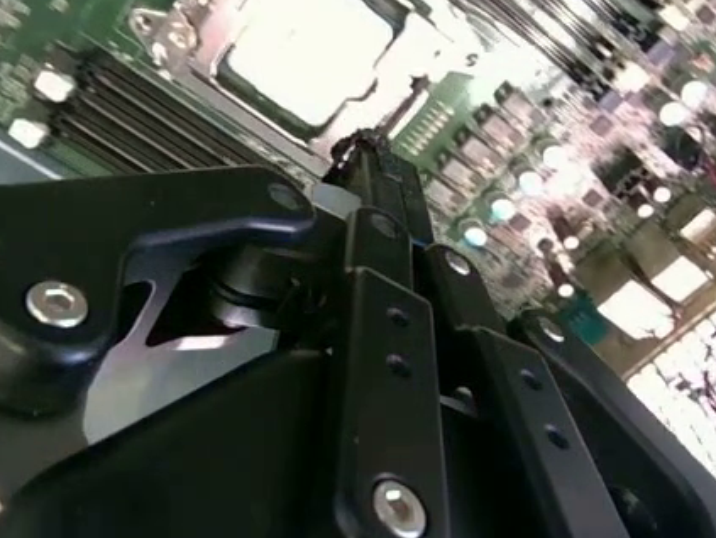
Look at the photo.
<question>Report the depth difference of the point at [689, 369] with respect to the point at [554, 356]. Report lengths in mm.</question>
<answer>It's 124 mm deeper.</answer>
<question>Would the point at [427, 503] be farther from the viewpoint than the point at [655, 266]?</question>
<answer>no</answer>
<question>Report the depth value at the point at [474, 200]. Report lengths in mm.</question>
<answer>Roughly 255 mm.</answer>
<question>The point at [689, 369] from the point at [474, 200], distance in mm?</question>
<answer>Best guess: 95 mm.</answer>
<question>Find out if the point at [508, 437] is farther than 140 mm from the camera</question>
<answer>no</answer>
<question>is the camera less than 500 mm away from the point at [701, 393]</question>
<answer>yes</answer>
<question>How distant is the point at [427, 503] from the point at [508, 437] in mm?</question>
<answer>About 22 mm, straight-line.</answer>
